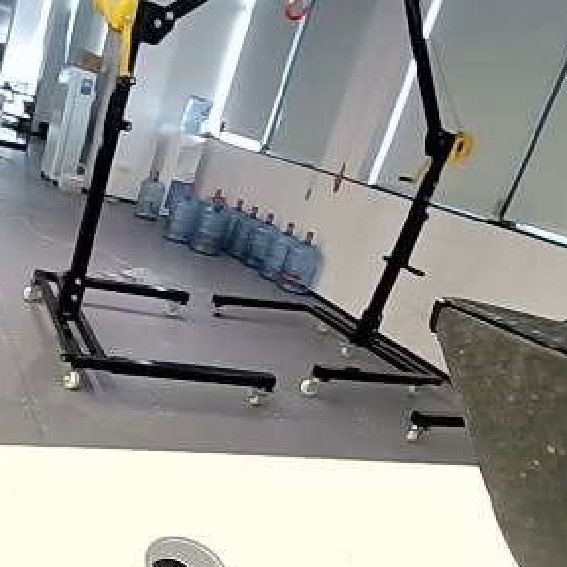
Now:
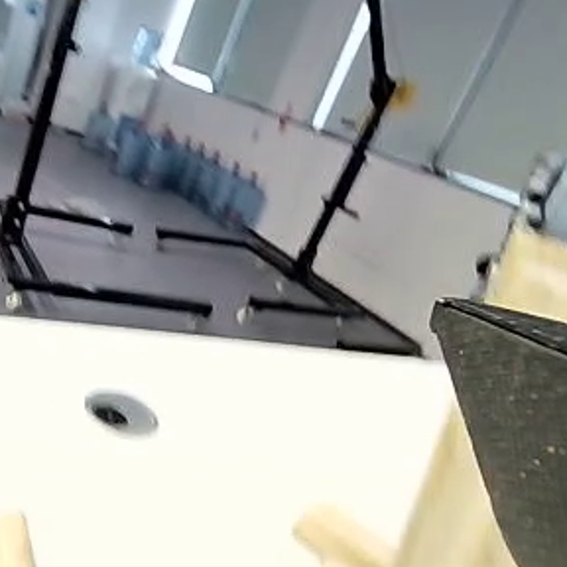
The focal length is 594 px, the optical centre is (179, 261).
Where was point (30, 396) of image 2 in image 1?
[84, 555]
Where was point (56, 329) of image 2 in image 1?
[108, 453]
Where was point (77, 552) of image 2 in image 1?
out of view
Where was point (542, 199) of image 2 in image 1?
out of view
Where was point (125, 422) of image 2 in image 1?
out of view
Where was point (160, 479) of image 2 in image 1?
out of view
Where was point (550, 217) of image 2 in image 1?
out of view
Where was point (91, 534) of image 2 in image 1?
out of view
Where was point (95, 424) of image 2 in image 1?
out of view
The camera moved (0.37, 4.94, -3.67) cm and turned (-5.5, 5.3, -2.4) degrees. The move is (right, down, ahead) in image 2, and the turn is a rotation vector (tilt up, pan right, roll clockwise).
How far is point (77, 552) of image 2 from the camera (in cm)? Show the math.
Match in image 1: out of view, so can't triangulate
Depth by eye ≈ 31.2 cm
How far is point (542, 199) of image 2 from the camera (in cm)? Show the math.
Match in image 1: out of view, so can't triangulate
Depth by eye ≈ 186.4 cm
